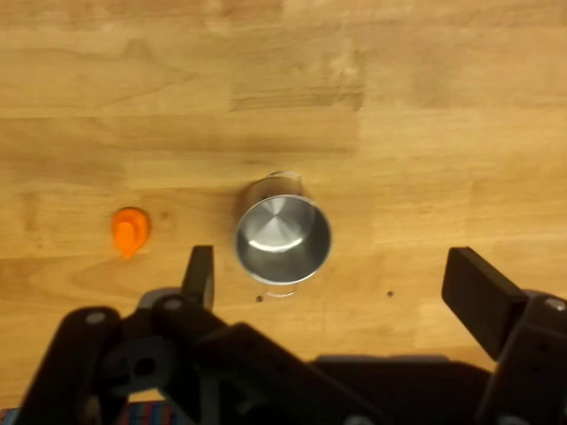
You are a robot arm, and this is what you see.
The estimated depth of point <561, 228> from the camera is 52.8 centimetres.
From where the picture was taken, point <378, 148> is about 46.1 centimetres away.
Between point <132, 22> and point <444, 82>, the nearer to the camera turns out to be point <132, 22>.
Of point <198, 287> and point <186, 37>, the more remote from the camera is point <186, 37>.
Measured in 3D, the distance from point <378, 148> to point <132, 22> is 26.8 centimetres.
